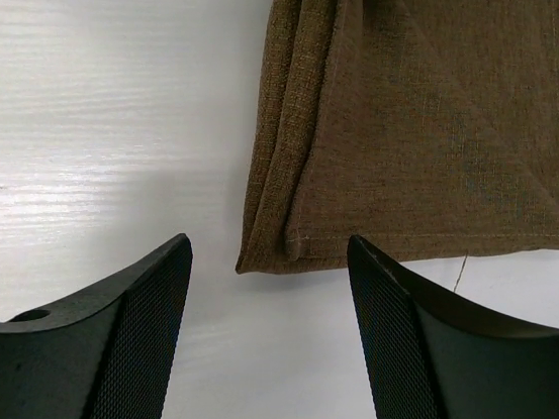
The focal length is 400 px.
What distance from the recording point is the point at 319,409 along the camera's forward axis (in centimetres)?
21.2

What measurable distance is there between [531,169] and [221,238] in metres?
0.20

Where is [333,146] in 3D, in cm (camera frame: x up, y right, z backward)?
(3.2, 2.7, -19.9)

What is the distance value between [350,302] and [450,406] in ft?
0.50

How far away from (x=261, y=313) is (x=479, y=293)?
14.0 centimetres

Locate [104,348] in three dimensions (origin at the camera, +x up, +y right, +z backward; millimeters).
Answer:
(-26, -33, -75)

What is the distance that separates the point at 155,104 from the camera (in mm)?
183

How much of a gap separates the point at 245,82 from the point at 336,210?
80 millimetres

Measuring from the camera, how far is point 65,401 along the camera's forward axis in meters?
0.06

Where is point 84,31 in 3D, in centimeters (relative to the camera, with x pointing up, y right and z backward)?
(8.0, -8.8, -17.2)

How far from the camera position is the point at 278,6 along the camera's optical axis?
0.592ft

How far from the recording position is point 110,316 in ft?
0.26

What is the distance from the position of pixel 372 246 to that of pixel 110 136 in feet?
0.41

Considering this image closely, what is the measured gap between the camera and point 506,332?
0.06 metres

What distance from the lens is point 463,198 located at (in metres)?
0.23

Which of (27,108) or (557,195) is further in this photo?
(557,195)

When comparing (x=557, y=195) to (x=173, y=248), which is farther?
(x=557, y=195)

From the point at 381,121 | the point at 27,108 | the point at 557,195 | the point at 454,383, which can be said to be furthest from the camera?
the point at 557,195

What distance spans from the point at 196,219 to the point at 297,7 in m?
0.11

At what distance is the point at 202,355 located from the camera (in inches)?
7.56

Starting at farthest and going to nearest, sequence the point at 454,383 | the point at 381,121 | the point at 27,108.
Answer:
the point at 381,121 → the point at 27,108 → the point at 454,383

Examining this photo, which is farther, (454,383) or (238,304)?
(238,304)

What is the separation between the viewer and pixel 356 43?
0.20 m
